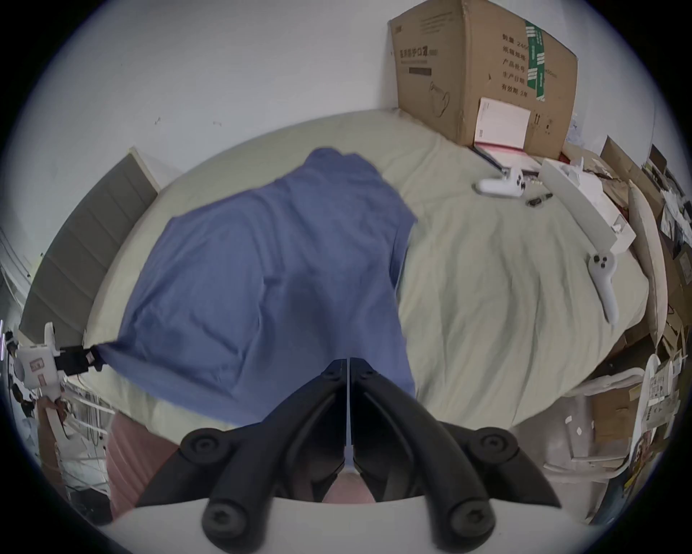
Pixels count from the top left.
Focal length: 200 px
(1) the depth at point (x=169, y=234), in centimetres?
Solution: 42.3cm.
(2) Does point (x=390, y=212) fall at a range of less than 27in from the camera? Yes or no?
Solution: Yes.
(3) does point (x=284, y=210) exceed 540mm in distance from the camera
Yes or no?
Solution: No.
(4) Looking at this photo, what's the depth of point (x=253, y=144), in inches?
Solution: 28.7in.
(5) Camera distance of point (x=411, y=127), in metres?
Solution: 0.552m.
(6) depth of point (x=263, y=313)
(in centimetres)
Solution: 24.1cm.
